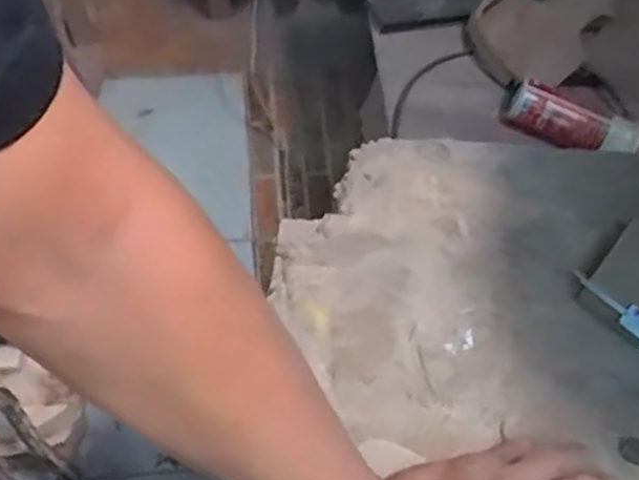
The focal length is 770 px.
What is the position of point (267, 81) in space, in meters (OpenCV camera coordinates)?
(-0.104, -0.313, 1.532)

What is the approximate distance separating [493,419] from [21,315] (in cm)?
35.5

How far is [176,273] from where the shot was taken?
27.4 cm

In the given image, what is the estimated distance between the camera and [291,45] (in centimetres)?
161.6

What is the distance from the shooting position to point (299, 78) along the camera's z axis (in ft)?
5.191

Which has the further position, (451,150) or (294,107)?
(294,107)

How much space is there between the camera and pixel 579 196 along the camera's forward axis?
1.904 feet

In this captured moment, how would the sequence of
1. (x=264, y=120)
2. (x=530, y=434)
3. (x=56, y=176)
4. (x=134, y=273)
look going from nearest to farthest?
1. (x=56, y=176)
2. (x=134, y=273)
3. (x=530, y=434)
4. (x=264, y=120)

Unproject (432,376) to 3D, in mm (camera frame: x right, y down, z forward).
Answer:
(79, 95, 539)

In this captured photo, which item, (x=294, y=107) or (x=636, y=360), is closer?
(x=636, y=360)

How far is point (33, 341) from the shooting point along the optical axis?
27.1cm

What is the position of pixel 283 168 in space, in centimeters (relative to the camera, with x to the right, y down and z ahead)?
(-6.7, -13.4, 145.8)

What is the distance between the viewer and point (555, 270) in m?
0.563

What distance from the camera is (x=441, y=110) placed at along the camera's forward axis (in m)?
1.167

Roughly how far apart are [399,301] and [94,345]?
317 millimetres

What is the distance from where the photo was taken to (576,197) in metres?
0.581

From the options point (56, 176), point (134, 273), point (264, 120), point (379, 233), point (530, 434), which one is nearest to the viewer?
point (56, 176)

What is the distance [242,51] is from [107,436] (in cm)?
81.8

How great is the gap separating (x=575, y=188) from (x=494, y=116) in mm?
581

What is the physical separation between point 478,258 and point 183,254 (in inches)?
13.39

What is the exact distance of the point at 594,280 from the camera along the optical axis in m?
0.558

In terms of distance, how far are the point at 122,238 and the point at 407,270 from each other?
33.8cm

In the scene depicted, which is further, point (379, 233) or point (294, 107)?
point (294, 107)
